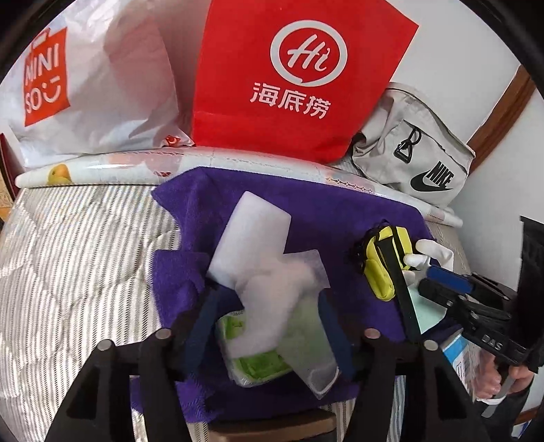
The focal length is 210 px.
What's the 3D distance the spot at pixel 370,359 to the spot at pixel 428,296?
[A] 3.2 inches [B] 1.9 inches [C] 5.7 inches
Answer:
C
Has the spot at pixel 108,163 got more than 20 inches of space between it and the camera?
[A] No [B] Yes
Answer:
A
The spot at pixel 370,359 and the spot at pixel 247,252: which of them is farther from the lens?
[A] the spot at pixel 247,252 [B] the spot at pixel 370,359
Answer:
A
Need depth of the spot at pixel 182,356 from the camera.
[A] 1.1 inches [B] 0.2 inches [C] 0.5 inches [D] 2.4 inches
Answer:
D
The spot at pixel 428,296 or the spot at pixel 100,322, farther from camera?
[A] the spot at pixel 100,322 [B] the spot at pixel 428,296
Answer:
B
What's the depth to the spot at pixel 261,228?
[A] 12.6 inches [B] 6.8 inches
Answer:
B
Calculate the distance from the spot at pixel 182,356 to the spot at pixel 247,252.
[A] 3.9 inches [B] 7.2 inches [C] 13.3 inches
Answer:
A
